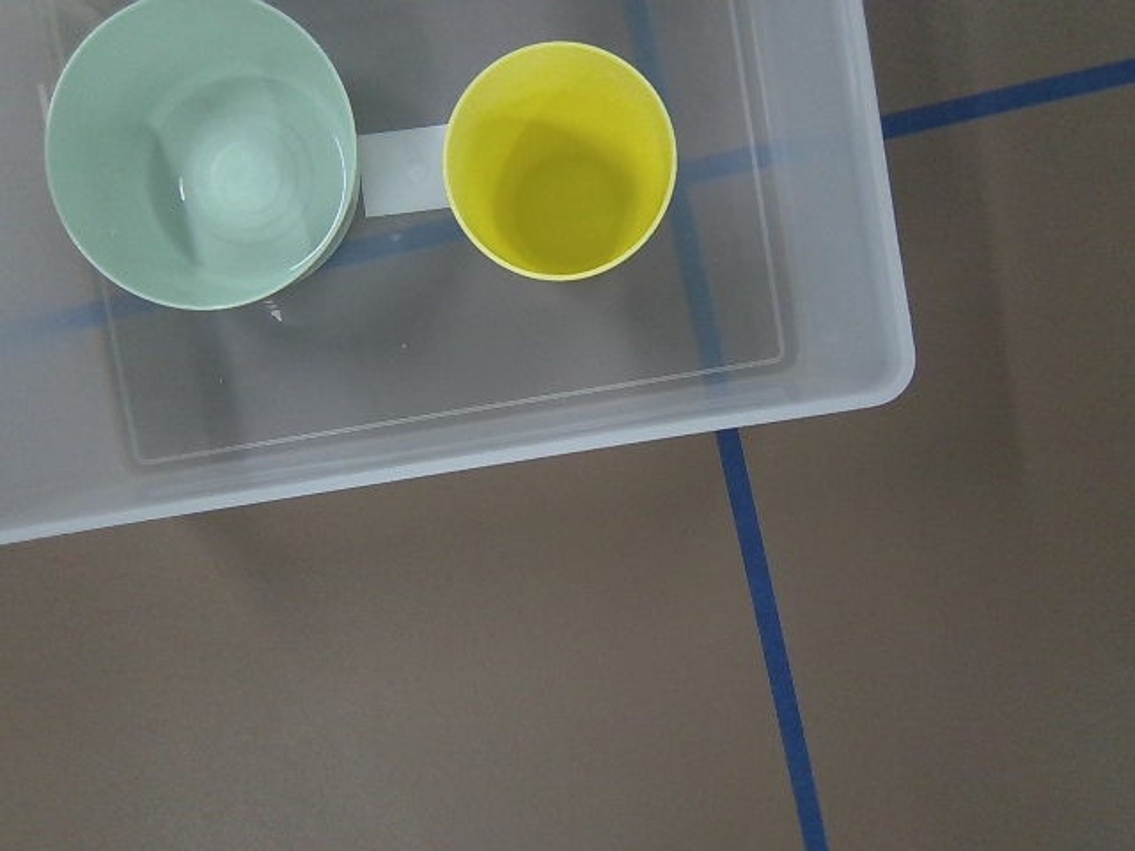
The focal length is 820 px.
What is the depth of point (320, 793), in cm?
37.1
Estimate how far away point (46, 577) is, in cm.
36.8
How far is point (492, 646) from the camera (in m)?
0.364
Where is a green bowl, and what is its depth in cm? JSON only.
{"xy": [199, 153], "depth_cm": 35.2}
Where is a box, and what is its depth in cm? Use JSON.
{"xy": [852, 380], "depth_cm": 28.2}
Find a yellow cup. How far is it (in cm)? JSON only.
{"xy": [561, 160], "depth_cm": 34.5}
